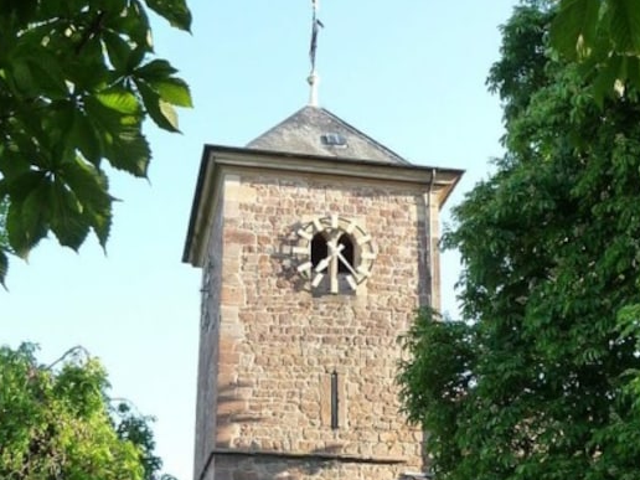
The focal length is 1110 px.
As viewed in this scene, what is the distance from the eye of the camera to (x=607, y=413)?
33.6 ft

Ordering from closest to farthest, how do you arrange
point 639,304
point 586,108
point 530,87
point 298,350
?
point 639,304 → point 586,108 → point 530,87 → point 298,350

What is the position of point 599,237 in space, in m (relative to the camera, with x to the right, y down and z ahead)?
(2.66, -0.02, 10.51)

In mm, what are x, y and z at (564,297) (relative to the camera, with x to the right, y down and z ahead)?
(2297, 535, 10380)

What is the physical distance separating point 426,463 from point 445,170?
516 cm

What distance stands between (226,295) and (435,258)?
374 cm

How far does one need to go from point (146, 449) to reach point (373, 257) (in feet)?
25.9

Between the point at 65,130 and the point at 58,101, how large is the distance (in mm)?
61

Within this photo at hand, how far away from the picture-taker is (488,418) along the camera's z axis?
1063 cm

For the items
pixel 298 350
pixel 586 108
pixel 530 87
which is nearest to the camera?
pixel 586 108

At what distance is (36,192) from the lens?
7.44 ft

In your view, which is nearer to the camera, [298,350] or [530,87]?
[530,87]

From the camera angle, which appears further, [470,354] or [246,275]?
[246,275]

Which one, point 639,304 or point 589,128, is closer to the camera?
point 639,304

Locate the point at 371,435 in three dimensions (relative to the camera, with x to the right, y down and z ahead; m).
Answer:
(0.81, 3.08, 17.43)

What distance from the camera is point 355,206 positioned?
748 inches

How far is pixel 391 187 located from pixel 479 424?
9.17 metres

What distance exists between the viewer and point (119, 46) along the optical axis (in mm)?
2450

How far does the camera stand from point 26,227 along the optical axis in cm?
228

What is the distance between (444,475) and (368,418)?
20.5 ft

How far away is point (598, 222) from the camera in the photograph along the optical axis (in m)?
10.5

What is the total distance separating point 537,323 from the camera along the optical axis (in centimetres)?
1041

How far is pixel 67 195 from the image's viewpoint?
230 centimetres
